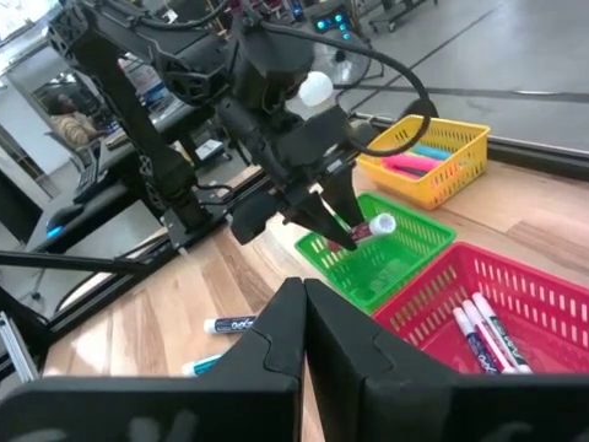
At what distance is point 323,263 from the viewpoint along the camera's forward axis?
0.479m

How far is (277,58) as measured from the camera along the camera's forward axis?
341 millimetres

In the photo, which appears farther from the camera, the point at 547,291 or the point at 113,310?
the point at 113,310

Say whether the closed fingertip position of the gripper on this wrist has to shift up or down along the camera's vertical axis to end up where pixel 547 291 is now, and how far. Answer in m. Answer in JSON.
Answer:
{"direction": "down", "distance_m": 0.030}

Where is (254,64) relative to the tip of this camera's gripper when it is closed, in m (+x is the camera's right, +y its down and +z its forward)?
(-0.036, -0.151, 0.225)

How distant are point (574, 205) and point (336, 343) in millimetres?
413

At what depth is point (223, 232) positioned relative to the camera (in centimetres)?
70.8

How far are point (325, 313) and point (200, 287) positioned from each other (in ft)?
1.793

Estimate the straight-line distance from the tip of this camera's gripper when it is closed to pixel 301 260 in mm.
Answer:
428

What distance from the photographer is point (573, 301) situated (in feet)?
0.900

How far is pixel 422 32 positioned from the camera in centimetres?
390.6

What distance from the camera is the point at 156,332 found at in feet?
1.843

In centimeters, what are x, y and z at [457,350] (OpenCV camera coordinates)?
(13.1, 10.5, 33.3)

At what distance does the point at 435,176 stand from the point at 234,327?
0.944ft

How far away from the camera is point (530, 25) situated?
286.7 cm

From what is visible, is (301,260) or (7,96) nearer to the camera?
(301,260)

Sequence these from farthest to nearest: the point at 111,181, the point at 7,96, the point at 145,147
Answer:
the point at 7,96, the point at 111,181, the point at 145,147

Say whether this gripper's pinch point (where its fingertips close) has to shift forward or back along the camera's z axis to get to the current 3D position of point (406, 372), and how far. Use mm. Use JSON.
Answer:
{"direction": "back", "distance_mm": 50}

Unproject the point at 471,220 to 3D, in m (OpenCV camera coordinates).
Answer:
(0.190, -0.001, 0.443)

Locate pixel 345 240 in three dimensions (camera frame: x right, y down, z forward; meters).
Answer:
(0.050, 0.019, 0.407)

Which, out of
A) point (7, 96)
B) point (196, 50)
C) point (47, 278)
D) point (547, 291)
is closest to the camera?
point (547, 291)

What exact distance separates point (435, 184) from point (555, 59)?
2465 mm

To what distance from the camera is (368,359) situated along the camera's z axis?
0.210ft

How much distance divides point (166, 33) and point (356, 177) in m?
0.349

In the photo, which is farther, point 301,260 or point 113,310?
point 113,310

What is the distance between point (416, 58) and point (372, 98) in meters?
0.643

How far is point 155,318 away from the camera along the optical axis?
1.946 ft
